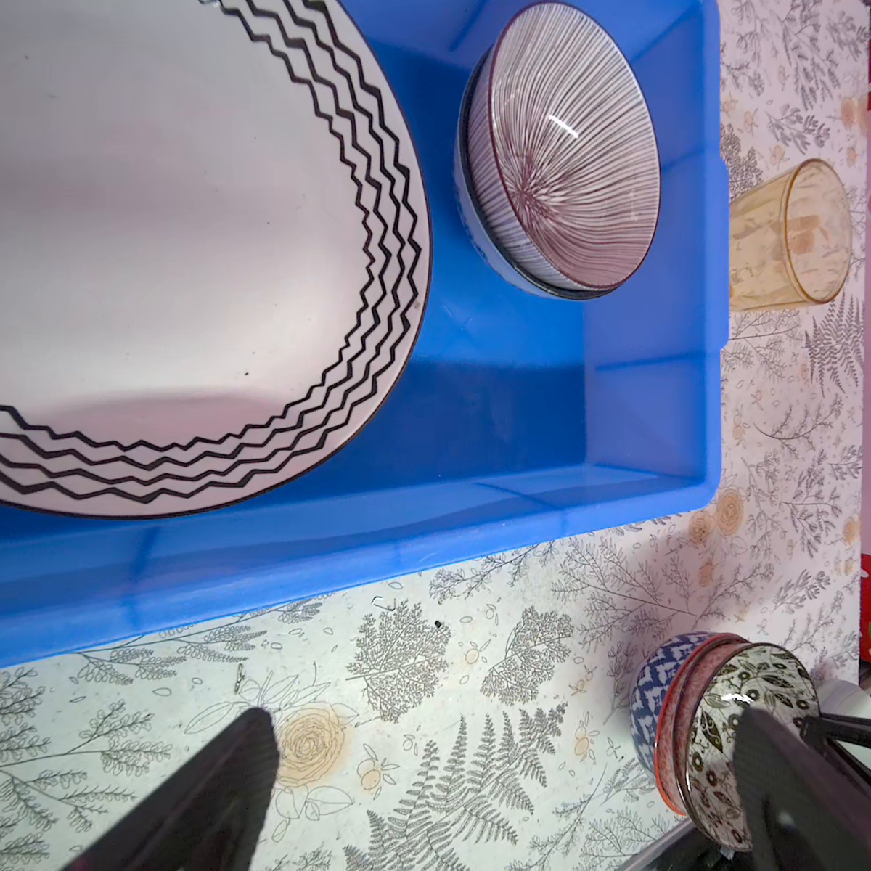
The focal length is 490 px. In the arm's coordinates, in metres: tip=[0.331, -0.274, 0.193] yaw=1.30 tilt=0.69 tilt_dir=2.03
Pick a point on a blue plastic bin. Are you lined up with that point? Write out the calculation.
Blue plastic bin: at (550, 419)
Where the gripper would land if lowered straight down: (313, 554)
Error right in the image: about 0.143 m
Error up in the image: about 0.067 m
Image right, in the arm's axes = (cos(yaw), sin(yaw)) = (cos(1.30), sin(1.30)) = (0.267, 0.964)
Image up, in the arm's axes = (-sin(yaw), cos(yaw)) = (-0.964, 0.267)
Move = error right * image right + error up * image up = 0.143 * (0.267, 0.964) + 0.067 * (-0.964, 0.267) = (-0.026, 0.156) m
Target = tip + move = (0.331, -0.274) + (-0.026, 0.156) = (0.305, -0.118) m
Length of the move = sqrt((-0.026)^2 + 0.156^2) = 0.158 m
Lined up (within 0.02 m)? 0.158 >= 0.02, so no
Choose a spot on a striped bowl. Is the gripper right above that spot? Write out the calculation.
Striped bowl: at (554, 143)
Where the gripper would land if lowered straight down: (313, 554)
Error right in the image: about 0.114 m
Error up in the image: about 0.202 m
Image right, in the arm's axes = (cos(yaw), sin(yaw)) = (cos(1.30), sin(1.30)) = (0.267, 0.964)
Image up, in the arm's axes = (-sin(yaw), cos(yaw)) = (-0.964, 0.267)
Move = error right * image right + error up * image up = 0.114 * (0.267, 0.964) + 0.202 * (-0.964, 0.267) = (-0.164, 0.164) m
Target = tip + move = (0.331, -0.274) + (-0.164, 0.164) = (0.167, -0.110) m
Length of the move = sqrt((-0.164)^2 + 0.164^2) = 0.232 m
Lined up (within 0.02 m)? 0.232 >= 0.02, so no
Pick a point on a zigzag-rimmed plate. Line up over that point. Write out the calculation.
Zigzag-rimmed plate: at (133, 237)
Where the gripper would land if lowered straight down: (313, 554)
Error right in the image: about -0.069 m
Error up in the image: about 0.128 m
Image right, in the arm's axes = (cos(yaw), sin(yaw)) = (cos(1.30), sin(1.30)) = (0.267, 0.964)
Image up, in the arm's axes = (-sin(yaw), cos(yaw)) = (-0.964, 0.267)
Move = error right * image right + error up * image up = -0.069 * (0.267, 0.964) + 0.128 * (-0.964, 0.267) = (-0.142, -0.032) m
Target = tip + move = (0.331, -0.274) + (-0.142, -0.032) = (0.189, -0.306) m
Length of the move = sqrt((-0.142)^2 + (-0.032)^2) = 0.146 m
Lined up before the move (within 0.02 m)? 0.146 >= 0.02, so no
